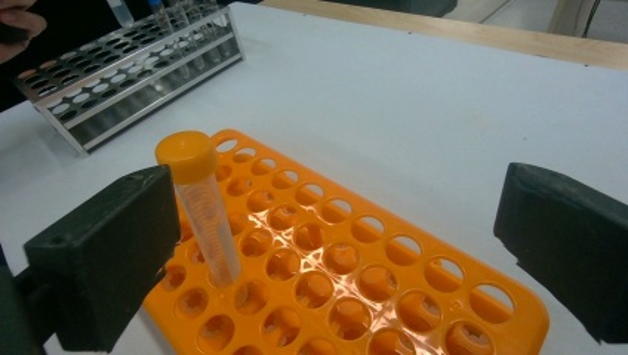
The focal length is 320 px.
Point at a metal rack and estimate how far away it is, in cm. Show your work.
Pixel: (126, 70)
Edges: (46, 118), (232, 27)
Apparent size = √((232 - 46)² + (118 - 27)²) = 207 px
Actual size ≈ 24.1 cm
Distance from the camera = focal length × actual size / apparent size = 320 × 24.1 / 207 = 37.3 cm
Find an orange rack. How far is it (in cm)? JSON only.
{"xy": [326, 272], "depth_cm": 16.3}
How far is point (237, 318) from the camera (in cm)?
15.4
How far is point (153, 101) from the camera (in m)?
0.392
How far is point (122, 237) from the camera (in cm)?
6.5
